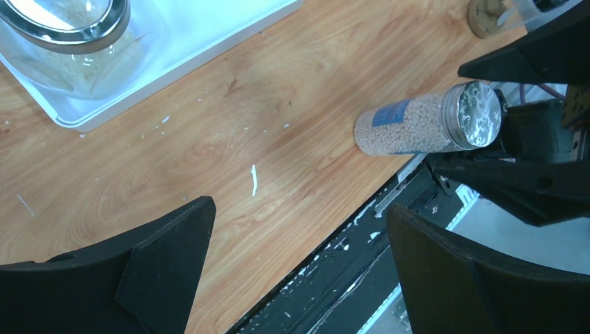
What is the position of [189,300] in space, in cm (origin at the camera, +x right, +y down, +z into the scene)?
(-4.5, 5.4, 12.2)

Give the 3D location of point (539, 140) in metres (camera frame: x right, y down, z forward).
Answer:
(0.275, -0.034, 0.341)

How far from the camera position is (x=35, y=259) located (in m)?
0.25

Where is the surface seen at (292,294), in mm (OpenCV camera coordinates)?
(-9, 144, 346)

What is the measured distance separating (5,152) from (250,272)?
23.8cm

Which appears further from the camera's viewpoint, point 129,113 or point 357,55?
point 357,55

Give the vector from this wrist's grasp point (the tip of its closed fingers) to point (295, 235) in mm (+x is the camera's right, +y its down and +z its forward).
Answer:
(-5, 57, 198)

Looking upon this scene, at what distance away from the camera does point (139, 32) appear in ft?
0.91

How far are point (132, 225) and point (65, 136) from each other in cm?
9.6

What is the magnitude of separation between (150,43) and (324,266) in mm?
303

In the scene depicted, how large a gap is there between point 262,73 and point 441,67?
0.908ft

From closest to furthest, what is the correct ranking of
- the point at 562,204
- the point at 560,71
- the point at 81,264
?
the point at 81,264 < the point at 562,204 < the point at 560,71

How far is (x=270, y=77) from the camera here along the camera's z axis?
0.33m

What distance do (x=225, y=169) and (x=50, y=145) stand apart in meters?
0.15

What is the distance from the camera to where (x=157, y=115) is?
0.942 ft

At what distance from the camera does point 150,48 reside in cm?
28.1

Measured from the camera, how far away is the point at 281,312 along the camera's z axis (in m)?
0.34

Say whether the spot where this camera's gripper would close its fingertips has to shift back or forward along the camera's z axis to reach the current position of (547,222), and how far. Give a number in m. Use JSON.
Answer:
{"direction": "forward", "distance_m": 0.049}

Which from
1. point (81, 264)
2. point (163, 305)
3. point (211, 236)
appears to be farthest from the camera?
point (211, 236)

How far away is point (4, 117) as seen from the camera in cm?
24.1

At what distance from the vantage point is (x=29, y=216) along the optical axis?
24.8 cm

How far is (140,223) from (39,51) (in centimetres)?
15.9

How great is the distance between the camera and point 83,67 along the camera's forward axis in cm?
19.2

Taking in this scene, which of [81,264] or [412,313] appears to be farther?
[412,313]

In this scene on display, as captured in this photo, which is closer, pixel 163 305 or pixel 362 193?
pixel 163 305

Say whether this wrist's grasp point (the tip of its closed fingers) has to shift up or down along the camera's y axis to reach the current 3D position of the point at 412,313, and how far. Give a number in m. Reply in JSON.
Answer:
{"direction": "down", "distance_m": 0.036}

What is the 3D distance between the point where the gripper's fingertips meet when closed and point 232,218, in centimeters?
18.5
